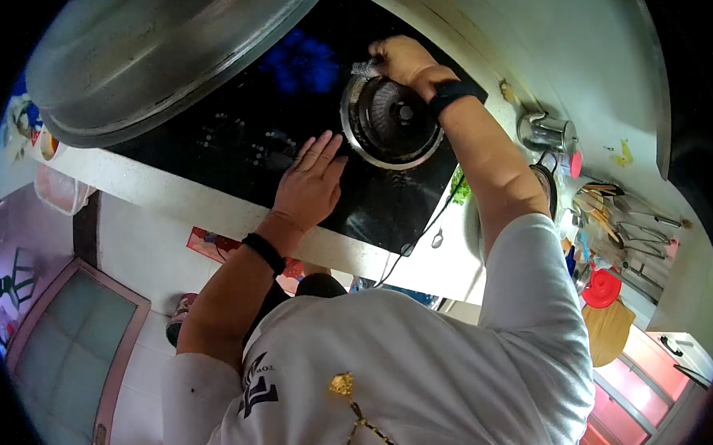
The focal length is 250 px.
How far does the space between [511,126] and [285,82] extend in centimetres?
55.0

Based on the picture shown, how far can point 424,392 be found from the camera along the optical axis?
0.145m

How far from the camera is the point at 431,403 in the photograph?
0.135 m

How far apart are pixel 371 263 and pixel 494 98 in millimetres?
490

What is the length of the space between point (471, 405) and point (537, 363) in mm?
58

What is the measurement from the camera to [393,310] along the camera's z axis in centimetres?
24.1

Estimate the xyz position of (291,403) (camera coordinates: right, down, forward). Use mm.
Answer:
(-49, 134, 143)

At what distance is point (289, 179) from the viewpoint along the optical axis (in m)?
0.357

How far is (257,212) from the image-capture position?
390 millimetres

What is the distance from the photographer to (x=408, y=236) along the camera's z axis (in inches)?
20.18

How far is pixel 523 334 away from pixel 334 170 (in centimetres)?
32.8

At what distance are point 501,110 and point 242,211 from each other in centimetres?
61.5

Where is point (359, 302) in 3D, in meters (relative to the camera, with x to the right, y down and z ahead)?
(0.004, 0.088, 0.264)

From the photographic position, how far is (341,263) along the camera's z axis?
19.22 inches

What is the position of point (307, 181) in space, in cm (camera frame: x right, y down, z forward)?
(-7.1, -6.0, 35.1)

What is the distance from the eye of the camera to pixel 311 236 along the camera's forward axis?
45.0 centimetres

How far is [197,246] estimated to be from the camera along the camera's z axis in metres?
1.065
